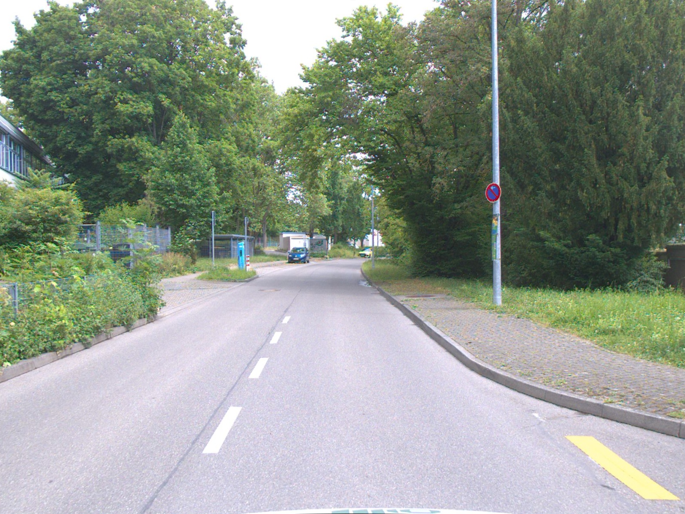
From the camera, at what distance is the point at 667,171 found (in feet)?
56.6

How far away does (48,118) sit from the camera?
164ft

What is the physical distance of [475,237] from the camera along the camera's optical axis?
30133 mm

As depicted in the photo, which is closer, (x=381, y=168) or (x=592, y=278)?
(x=592, y=278)

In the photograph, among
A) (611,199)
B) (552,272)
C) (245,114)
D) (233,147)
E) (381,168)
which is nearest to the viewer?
(611,199)

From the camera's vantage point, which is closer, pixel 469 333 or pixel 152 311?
pixel 469 333

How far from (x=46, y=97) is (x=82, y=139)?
3.62 m

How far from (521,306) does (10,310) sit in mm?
10282

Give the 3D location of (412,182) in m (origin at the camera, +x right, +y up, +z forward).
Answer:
(2.90, 2.94, 28.56)

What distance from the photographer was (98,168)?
52.5 m

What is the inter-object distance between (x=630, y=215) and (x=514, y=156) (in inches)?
133

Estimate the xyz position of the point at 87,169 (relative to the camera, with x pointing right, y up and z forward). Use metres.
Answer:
(-19.33, 6.34, 52.59)

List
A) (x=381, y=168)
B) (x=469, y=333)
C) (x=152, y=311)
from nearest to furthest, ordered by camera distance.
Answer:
(x=469, y=333)
(x=152, y=311)
(x=381, y=168)

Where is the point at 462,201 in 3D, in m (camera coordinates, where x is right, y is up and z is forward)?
(5.18, 2.28, 29.83)

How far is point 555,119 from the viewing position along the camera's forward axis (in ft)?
58.9

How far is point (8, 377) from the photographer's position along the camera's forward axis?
7.92 metres

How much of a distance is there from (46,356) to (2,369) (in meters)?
1.35

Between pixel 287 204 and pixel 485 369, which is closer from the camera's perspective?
pixel 485 369

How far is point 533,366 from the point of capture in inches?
336

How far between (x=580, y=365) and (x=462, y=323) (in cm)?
455

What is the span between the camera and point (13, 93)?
169 feet

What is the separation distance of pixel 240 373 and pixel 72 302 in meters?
3.71

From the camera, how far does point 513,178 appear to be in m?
19.6
